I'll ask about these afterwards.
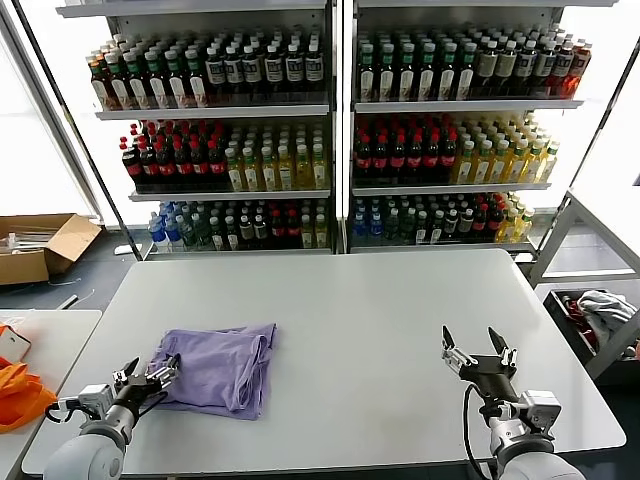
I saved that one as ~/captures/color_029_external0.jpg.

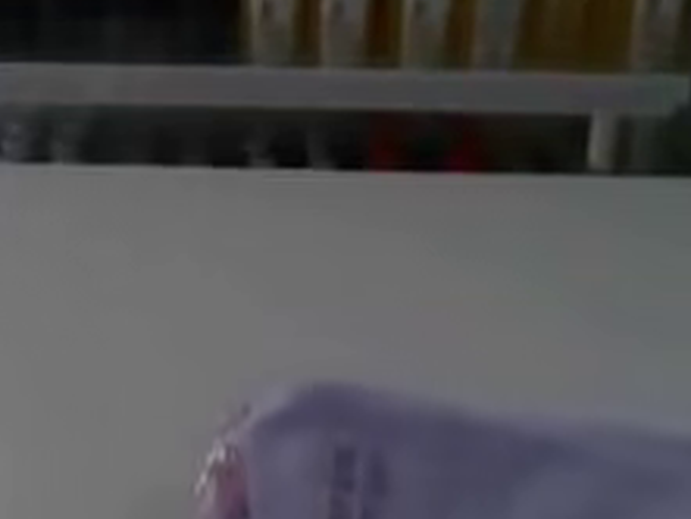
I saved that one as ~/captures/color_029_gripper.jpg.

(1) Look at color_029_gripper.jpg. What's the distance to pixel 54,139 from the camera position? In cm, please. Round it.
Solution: 123cm
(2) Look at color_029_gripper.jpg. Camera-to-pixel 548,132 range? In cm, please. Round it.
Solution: 131cm
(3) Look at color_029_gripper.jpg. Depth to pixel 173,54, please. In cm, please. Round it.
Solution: 105cm
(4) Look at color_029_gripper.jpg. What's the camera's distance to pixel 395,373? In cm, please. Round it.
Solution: 38cm
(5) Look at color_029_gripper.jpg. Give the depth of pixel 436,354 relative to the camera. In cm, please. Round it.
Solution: 39cm
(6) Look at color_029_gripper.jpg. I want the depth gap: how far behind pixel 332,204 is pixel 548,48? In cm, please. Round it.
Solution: 57cm
